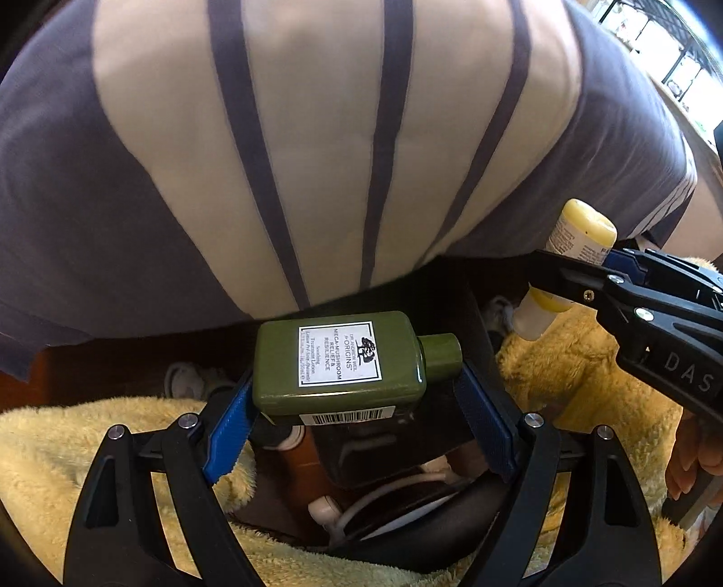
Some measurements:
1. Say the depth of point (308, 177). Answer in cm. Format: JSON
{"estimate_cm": 10.8}
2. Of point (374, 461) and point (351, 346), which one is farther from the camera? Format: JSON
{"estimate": "point (374, 461)"}
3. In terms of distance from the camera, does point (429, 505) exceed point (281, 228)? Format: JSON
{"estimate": true}
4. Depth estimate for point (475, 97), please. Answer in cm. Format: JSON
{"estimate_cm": 8.5}
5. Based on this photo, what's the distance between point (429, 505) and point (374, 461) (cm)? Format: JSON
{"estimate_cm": 9.8}
